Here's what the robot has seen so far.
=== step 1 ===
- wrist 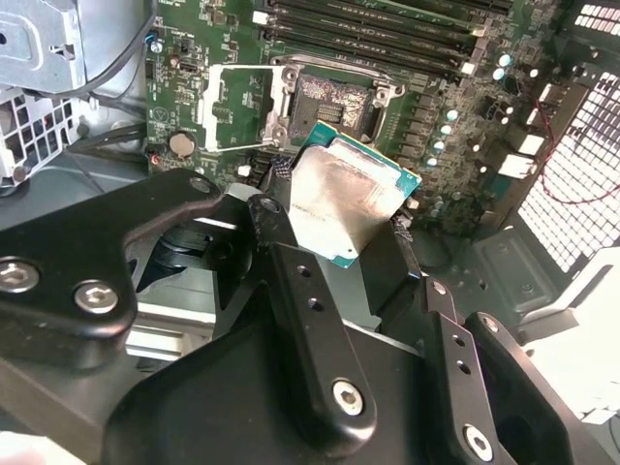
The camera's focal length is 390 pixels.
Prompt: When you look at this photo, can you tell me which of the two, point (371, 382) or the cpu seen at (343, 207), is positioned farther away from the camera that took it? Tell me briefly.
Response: That would be the cpu seen at (343, 207).

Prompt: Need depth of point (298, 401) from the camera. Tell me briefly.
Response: It's about 6.2 centimeters away.

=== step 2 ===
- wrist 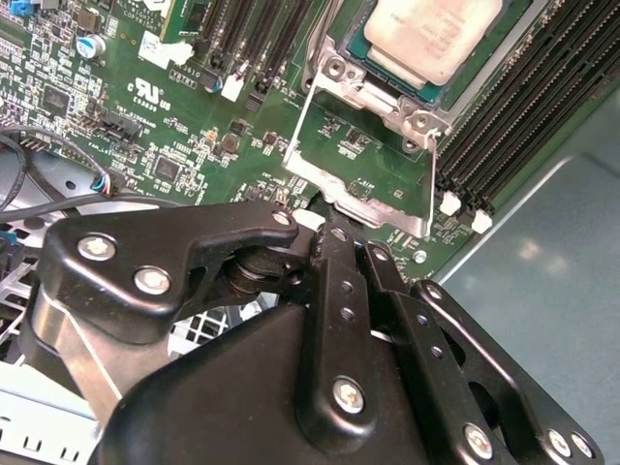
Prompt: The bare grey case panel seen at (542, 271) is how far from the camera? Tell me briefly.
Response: Roughly 16.6 centimeters.

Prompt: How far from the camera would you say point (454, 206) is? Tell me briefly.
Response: Point (454, 206) sits about 18.5 centimeters away.

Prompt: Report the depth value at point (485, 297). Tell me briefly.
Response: Close to 19.0 centimeters.

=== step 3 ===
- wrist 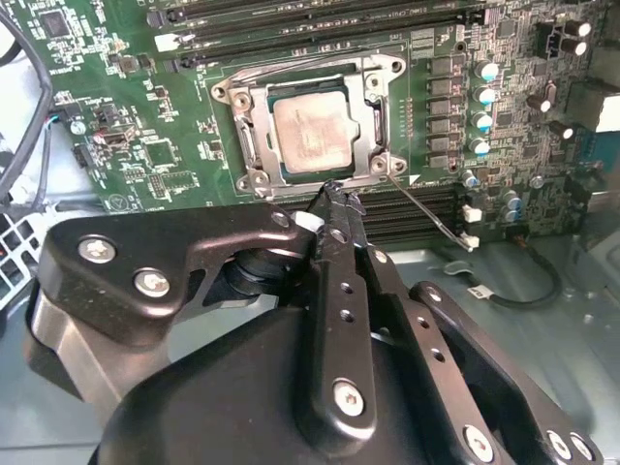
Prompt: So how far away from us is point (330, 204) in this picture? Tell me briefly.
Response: Roughly 14.1 centimeters from the viewpoint.

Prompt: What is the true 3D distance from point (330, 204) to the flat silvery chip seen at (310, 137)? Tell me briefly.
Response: approx 8.1 centimeters

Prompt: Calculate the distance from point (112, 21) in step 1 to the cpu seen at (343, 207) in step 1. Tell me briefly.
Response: It comes to 25.1 centimeters.

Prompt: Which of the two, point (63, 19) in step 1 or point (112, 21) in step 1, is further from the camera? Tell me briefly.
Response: It would be point (112, 21) in step 1.

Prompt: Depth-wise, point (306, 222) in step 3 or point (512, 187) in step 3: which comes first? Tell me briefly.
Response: Closer: point (306, 222) in step 3

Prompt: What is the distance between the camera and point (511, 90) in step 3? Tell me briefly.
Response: 20.1 centimeters or so.

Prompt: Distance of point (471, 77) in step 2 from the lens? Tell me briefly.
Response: I'd estimate 16.7 centimeters.

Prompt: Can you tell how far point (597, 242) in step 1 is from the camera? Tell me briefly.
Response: Somewhere near 22.9 centimeters.

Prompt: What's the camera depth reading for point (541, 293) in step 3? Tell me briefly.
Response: Approximately 21.3 centimeters.

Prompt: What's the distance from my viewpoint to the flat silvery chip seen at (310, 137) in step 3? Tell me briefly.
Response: The depth is 21.0 centimeters.

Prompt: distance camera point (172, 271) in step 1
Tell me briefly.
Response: Roughly 10.8 centimeters from the viewpoint.

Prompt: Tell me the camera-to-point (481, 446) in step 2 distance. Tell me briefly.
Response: Its depth is about 6.4 centimeters.

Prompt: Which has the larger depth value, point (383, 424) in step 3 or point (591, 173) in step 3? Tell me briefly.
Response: Point (591, 173) in step 3 is further away.

